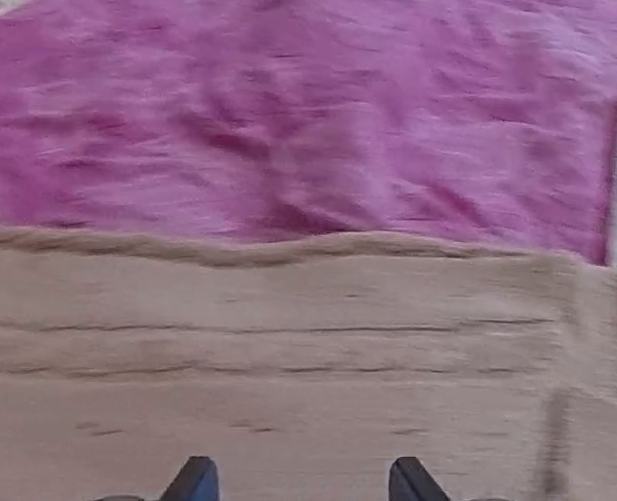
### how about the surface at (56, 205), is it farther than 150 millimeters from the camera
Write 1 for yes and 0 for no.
1

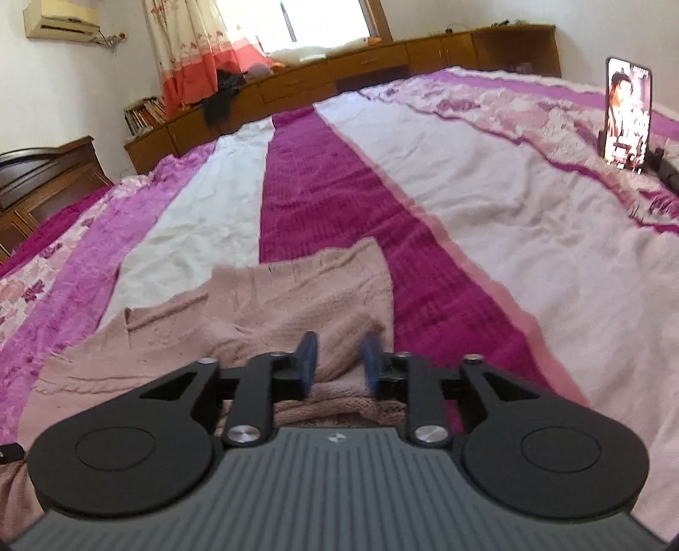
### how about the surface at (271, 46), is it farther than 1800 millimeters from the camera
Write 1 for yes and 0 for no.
1

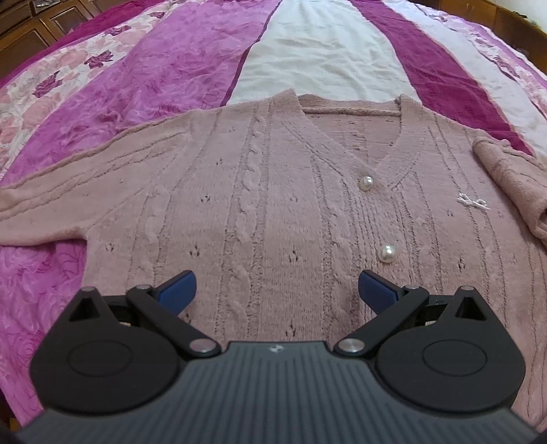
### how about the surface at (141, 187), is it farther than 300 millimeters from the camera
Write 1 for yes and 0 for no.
0

